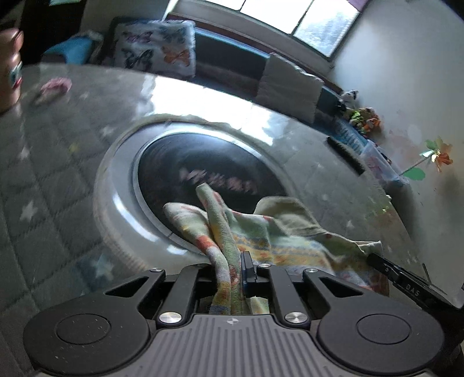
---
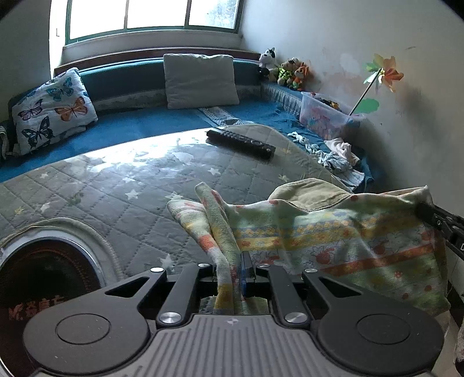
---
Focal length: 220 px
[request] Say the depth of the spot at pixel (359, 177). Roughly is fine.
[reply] 1019 mm
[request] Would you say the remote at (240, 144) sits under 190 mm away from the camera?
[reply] No
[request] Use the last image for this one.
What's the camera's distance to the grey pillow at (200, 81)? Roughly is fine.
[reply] 1465 mm
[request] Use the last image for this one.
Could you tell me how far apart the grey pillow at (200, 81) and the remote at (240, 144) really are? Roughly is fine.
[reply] 1326 mm
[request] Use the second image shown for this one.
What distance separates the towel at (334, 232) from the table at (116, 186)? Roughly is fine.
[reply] 331 mm
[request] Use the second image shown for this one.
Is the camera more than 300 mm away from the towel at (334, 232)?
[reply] No
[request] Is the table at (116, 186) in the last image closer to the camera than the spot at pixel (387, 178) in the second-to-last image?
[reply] Yes
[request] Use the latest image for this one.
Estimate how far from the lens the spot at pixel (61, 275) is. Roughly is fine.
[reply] 201 mm
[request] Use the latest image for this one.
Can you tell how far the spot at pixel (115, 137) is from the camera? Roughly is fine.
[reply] 1068 mm
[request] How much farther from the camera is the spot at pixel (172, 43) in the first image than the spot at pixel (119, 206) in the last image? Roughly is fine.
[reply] 842 mm
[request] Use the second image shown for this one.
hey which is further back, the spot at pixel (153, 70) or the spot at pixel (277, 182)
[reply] The spot at pixel (153, 70)
